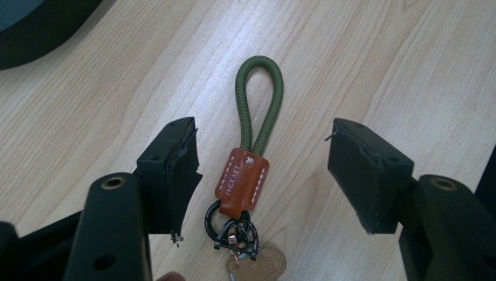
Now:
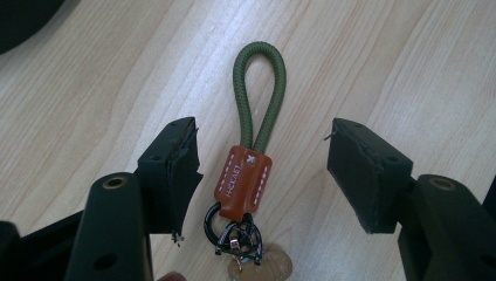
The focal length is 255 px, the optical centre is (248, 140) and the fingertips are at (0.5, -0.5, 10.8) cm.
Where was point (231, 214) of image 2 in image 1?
[230, 212]
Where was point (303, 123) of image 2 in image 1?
[298, 130]
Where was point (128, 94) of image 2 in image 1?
[140, 99]
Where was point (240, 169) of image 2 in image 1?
[240, 169]
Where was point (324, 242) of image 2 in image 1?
[317, 242]
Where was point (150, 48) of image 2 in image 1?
[161, 59]
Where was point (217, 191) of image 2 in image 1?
[217, 190]
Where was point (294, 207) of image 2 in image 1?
[289, 208]
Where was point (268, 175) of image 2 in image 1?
[265, 176]
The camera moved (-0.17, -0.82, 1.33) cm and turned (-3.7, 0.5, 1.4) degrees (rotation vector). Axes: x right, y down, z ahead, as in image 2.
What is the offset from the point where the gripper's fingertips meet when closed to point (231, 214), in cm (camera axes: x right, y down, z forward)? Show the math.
In image 1: (230, 212)
Lens distortion: small
Corrected for the turn = (230, 212) rotated by (3.7, -0.5, -1.4) degrees = (230, 195)
Shift in y = 195 - 214 = -19 px
Pixels from centre = 195 - 140 = 55 px
Depth = (focal length * move down - pixels from centre * move ahead) / shift = (255 * (-0.82) - 55 * 1.33) / (-19) = (-209.1 - 73.15) / (-19) = -282.25 / (-19) = 14.9 cm
Right of the camera = (x - centre x) * depth / focal length = (231 - 248) * 14.9 / 255 = -1.0 cm
Down from the camera = (y - centre y) * depth / focal length = (214 - 140) * 14.9 / 255 = 4.3 cm
Offset = (right, down, depth) - fingertips = (-1.0, 4.3, 14.9) - (0.5, -0.5, 10.8) = (-1.5, 4.8, 4.1) cm
Between the fingers? no
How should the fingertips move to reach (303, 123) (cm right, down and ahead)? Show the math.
In image 1: (298, 130)
Lens distortion: small
Corrected for the turn = (298, 130) rotated by (3.7, -0.5, -1.4) degrees = (295, 112)
Shift in y = 112 - 123 = -11 px
Pixels from centre = 112 - 140 = -28 px
Depth = (focal length * move down - pixels from centre * move ahead) / shift = (255 * (-0.82) - (-28) * 1.33) / (-11) = (-209.1 - (-37.24)) / (-11) = -171.86 / (-11) = 15.6 cm
Right of the camera = (x - centre x) * depth / focal length = (303 - 248) * 15.6 / 255 = 3.4 cm
Down from the camera = (y - centre y) * depth / focal length = (123 - 140) * 15.6 / 255 = -1.0 cm
Offset = (right, down, depth) - fingertips = (3.4, -1.0, 15.6) - (0.5, -0.5, 10.8) = (2.9, -0.5, 4.8) cm
Between the fingers? no
